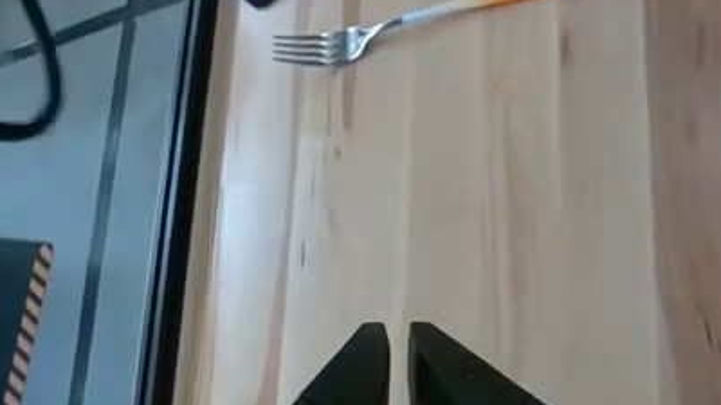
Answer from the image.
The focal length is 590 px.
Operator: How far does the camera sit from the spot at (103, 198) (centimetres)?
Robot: Around 204 cm.
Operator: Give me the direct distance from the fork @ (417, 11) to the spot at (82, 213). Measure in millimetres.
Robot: 1993 mm
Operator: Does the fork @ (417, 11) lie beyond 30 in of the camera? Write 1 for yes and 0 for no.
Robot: 0
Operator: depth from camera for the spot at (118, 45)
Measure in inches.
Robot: Depth: 89 in.
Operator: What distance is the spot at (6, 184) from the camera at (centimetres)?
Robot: Approximately 243 cm.
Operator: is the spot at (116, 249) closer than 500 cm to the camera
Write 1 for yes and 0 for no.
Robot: 1
